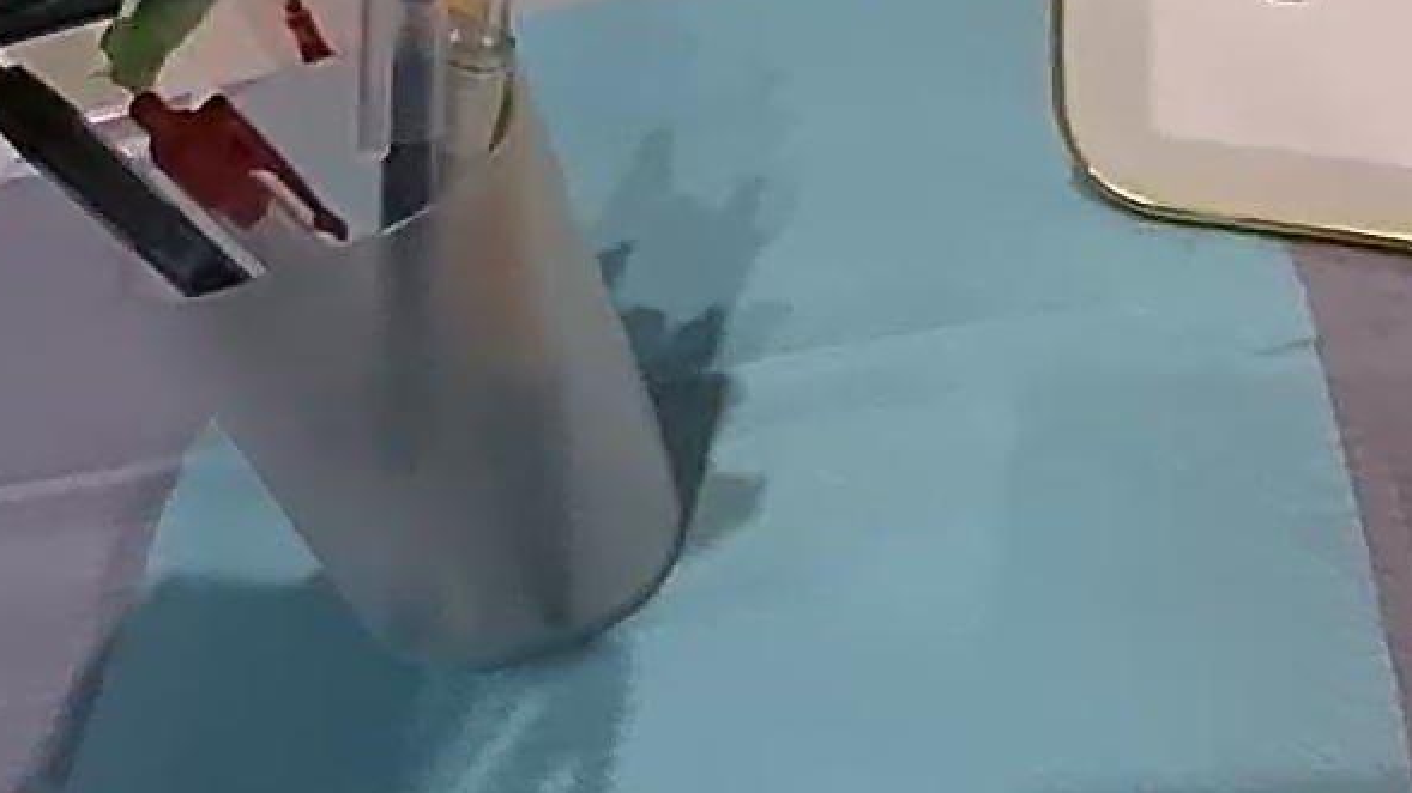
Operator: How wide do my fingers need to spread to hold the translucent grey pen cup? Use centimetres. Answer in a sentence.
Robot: The physical width of the translucent grey pen cup comes out to 6.6 cm.
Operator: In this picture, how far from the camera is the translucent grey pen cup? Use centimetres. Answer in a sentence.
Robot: From where the picture was taken, the translucent grey pen cup is about 22.4 cm away.
